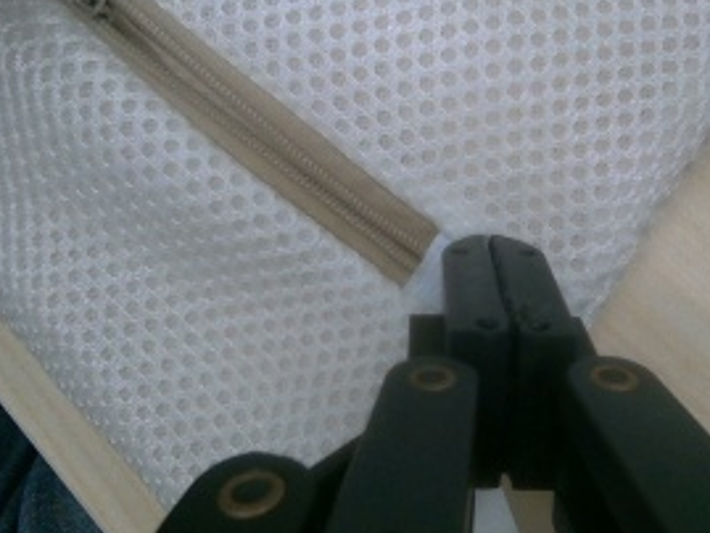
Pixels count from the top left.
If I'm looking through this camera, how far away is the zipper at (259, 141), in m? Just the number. 0.120
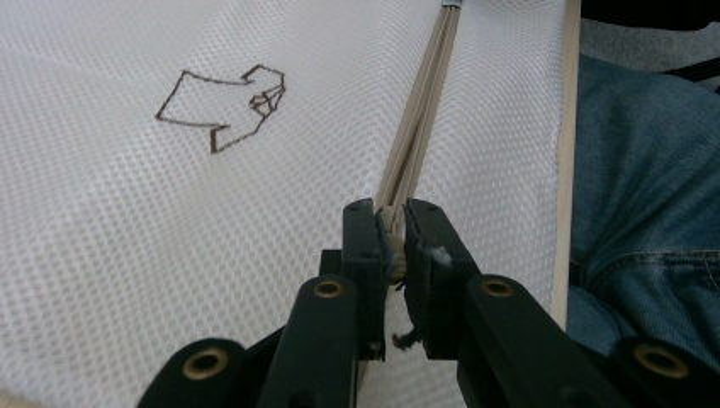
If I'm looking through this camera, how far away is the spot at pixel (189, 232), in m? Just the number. 0.158
